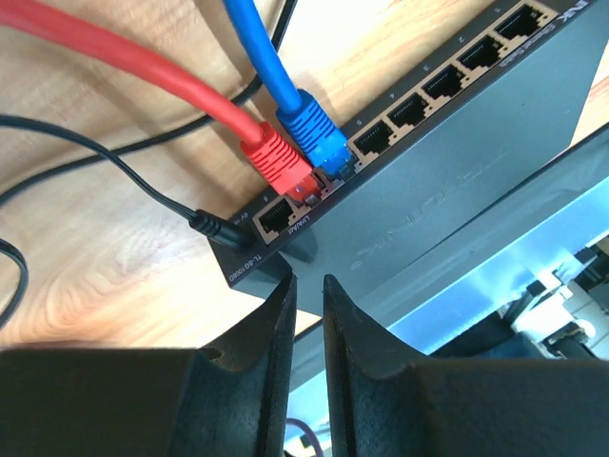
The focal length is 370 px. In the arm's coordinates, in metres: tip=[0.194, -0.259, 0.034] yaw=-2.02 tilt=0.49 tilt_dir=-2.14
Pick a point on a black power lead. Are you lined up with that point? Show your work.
Black power lead: at (9, 194)
Where the gripper would land: (303, 274)
Gap right in the image ≈ -0.072 m
Gap up in the image ≈ 0.063 m
Image right, in the arm's axes = (cos(yaw), sin(yaw)) = (cos(-2.02), sin(-2.02)) = (-0.434, -0.901)
Image up, in the arm's axes = (-sin(yaw), cos(yaw)) = (0.901, -0.434)
Move = gap right × image right + gap up × image up = -0.072 × (-0.434, -0.901) + 0.063 × (0.901, -0.434) = (0.088, 0.038) m
New position = tip + move = (0.194, -0.259) + (0.088, 0.038) = (0.282, -0.221) m
Distance to move = √(0.088² + 0.038²) = 0.096 m
Lined up (within 0.02 m)? 0.096 ≥ 0.02, so no
